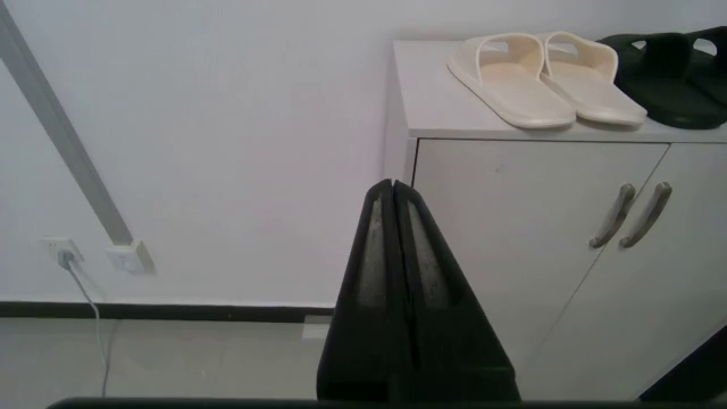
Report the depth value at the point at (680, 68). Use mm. 351mm
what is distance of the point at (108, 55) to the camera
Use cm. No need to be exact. 48cm
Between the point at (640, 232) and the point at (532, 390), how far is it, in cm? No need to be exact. 38cm
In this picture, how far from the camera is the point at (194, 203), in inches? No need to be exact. 25in
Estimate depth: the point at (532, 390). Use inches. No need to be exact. 24in
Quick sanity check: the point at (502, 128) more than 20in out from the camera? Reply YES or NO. NO
